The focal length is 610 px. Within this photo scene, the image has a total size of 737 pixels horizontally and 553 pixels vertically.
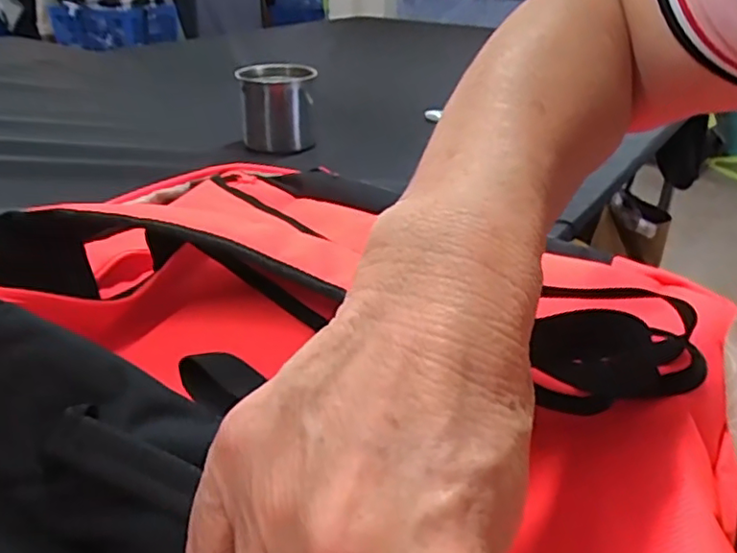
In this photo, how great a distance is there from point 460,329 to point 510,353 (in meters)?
0.02

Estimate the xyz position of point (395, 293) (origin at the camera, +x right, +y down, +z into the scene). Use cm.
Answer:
(0.8, 0.5, 17.6)

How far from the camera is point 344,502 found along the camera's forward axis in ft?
0.46

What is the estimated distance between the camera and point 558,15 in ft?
0.87

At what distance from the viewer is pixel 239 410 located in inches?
6.36

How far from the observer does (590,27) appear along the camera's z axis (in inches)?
10.37

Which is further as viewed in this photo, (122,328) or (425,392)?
(122,328)

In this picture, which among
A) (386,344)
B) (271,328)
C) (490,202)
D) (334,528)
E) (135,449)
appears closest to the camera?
(334,528)

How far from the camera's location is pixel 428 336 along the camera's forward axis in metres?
0.16

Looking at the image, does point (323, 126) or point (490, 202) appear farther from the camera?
point (323, 126)

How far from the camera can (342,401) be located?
0.16 m

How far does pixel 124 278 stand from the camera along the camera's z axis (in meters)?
0.46

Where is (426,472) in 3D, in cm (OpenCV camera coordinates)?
(1.4, 4.6, 14.5)

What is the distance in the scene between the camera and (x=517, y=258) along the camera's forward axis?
179mm

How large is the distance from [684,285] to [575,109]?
0.27 m

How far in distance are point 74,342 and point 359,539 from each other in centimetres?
21.0

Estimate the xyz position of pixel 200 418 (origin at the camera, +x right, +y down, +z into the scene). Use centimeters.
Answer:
(-7.8, 6.6, 28.4)

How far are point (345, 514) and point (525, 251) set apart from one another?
0.09 metres

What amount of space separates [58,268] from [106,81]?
0.91 m

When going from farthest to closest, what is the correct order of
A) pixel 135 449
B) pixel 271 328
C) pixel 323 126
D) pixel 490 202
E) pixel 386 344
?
pixel 323 126 > pixel 271 328 > pixel 135 449 > pixel 490 202 > pixel 386 344

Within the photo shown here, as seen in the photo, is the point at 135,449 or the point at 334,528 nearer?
the point at 334,528

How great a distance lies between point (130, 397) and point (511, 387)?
7.50 inches

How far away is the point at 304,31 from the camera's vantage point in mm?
1720
